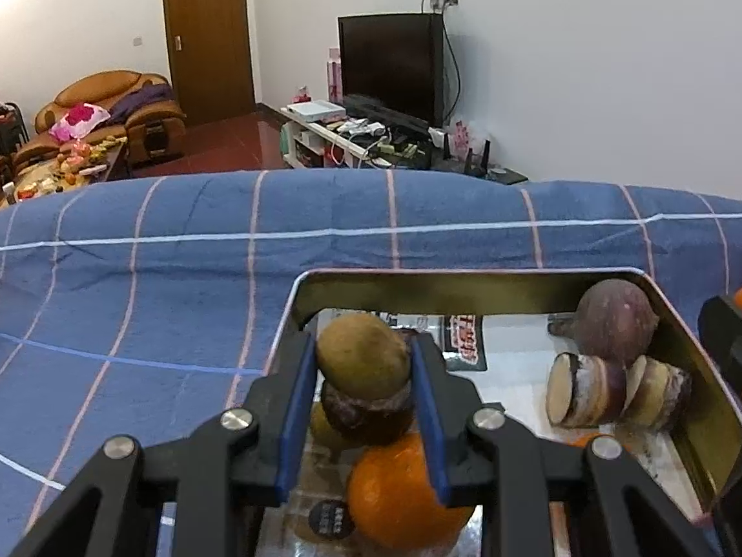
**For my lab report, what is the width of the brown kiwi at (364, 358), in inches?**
1.1 inches

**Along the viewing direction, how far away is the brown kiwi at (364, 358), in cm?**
10.7 centimeters

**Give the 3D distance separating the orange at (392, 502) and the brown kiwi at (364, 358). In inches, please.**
2.2 inches

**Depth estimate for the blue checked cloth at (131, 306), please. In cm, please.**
23.8 centimeters

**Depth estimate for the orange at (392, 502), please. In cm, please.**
11.2 centimeters

